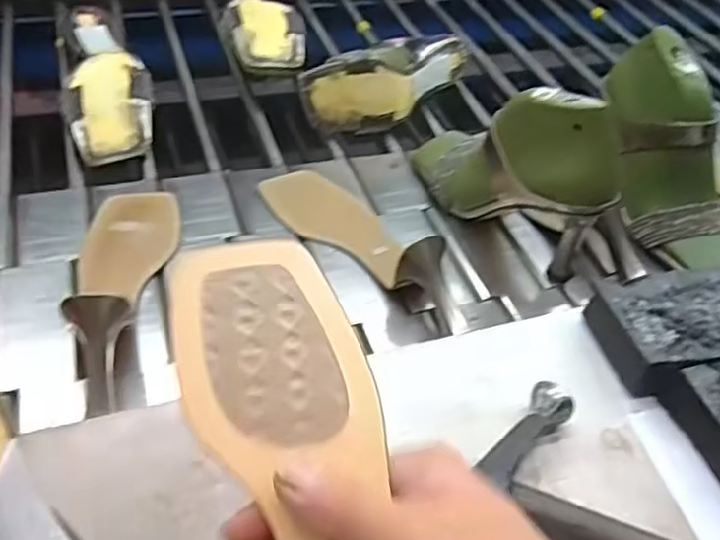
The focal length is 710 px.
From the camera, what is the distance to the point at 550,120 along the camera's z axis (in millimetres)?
565

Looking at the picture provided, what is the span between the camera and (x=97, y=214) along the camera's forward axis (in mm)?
630

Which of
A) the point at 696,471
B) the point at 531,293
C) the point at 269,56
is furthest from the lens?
the point at 269,56

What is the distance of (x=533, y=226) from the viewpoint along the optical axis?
0.691 metres

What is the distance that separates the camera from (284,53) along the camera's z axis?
0.767 metres

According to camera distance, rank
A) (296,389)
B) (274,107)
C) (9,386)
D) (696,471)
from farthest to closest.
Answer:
(274,107) > (9,386) > (696,471) > (296,389)

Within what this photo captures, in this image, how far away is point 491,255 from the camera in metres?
0.684

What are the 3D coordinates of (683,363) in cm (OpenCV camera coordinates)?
(20.7, 6.0, 45.7)

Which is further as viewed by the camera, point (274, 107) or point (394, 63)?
point (274, 107)

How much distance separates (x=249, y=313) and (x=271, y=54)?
0.512 meters

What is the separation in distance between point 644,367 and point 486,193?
23.6 cm

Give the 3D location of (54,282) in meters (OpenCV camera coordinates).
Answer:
(-0.246, 0.010, 0.573)

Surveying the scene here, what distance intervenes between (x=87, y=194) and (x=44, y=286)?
4.58 inches

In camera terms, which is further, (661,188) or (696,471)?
(661,188)

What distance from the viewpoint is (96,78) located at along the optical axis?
2.243 feet

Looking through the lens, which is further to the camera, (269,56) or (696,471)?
(269,56)

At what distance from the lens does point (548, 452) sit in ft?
1.443

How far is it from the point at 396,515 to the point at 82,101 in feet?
1.828

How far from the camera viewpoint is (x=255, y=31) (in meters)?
0.777

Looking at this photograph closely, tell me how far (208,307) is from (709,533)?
316 millimetres

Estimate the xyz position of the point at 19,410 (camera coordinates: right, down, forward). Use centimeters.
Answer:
(-23.4, 9.6, 48.9)

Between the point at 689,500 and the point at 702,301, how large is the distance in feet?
0.494

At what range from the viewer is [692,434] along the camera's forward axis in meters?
0.449
